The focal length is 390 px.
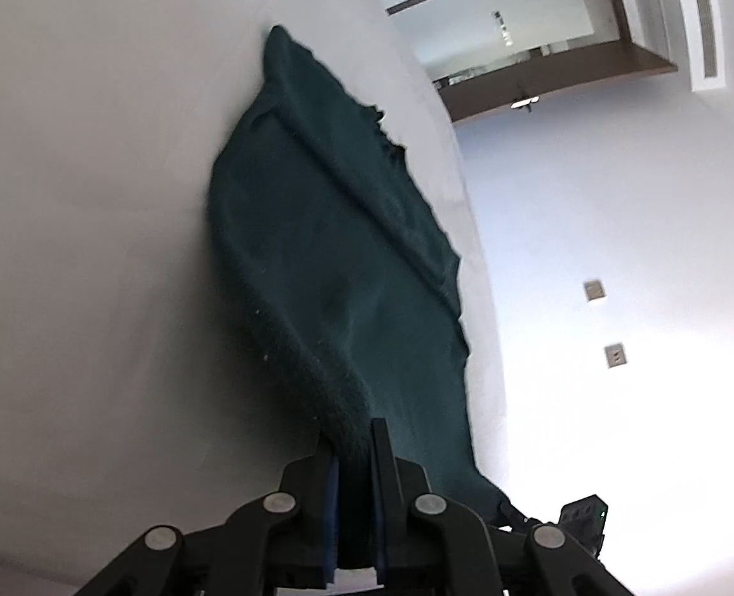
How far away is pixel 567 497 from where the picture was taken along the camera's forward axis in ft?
4.186

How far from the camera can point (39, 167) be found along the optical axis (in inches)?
4.83

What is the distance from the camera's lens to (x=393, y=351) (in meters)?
0.374

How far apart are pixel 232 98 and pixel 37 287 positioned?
0.702 feet

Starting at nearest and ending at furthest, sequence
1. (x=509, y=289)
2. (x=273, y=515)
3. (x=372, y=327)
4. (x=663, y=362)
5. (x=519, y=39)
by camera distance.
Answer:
(x=273, y=515) → (x=372, y=327) → (x=663, y=362) → (x=509, y=289) → (x=519, y=39)

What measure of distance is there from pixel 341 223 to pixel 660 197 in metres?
2.036

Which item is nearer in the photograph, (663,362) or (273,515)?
(273,515)

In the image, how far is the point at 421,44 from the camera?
300.0cm

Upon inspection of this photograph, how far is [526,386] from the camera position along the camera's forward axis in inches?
61.94

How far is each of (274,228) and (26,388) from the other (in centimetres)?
18.6

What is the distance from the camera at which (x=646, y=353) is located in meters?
1.335

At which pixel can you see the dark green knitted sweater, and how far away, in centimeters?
[333, 268], 31.1 centimeters

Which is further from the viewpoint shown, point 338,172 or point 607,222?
point 607,222

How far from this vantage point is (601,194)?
5.717 ft

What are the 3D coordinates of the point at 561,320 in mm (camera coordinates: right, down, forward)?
(875, 89, 1606)

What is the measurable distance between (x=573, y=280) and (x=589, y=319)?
0.209 metres

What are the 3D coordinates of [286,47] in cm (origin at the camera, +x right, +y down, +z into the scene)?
(-7.9, -26.0, 33.9)

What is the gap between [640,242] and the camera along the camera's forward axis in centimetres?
153.7
